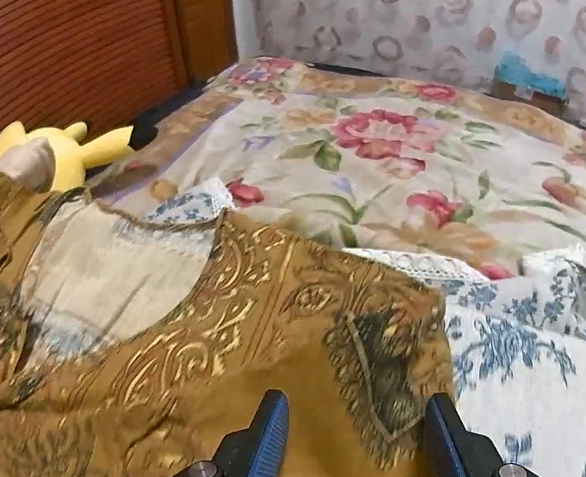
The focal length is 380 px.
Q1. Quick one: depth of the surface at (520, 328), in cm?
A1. 14.7 centimetres

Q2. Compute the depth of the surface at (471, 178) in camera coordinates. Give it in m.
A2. 0.711 metres

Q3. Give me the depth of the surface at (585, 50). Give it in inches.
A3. 43.7 inches

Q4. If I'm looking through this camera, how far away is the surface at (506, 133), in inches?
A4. 33.4 inches

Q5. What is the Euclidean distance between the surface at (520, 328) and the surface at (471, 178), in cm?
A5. 64.3 centimetres

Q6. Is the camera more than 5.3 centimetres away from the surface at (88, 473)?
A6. yes

